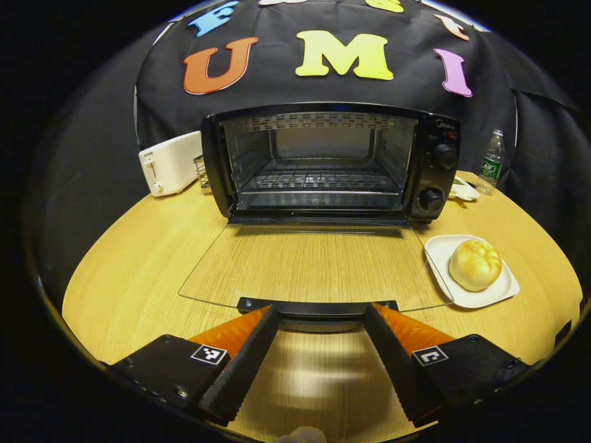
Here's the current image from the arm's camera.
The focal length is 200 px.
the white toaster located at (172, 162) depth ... 15 inches.
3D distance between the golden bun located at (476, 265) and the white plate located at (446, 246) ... 3 inches.
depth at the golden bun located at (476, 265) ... 5 inches.
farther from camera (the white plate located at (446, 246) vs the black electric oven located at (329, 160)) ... The black electric oven.
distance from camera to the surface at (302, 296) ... 7 inches.
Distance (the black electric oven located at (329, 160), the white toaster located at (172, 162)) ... 14 inches.
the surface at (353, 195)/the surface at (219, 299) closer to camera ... The surface at (219, 299).
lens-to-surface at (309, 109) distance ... 7 inches.
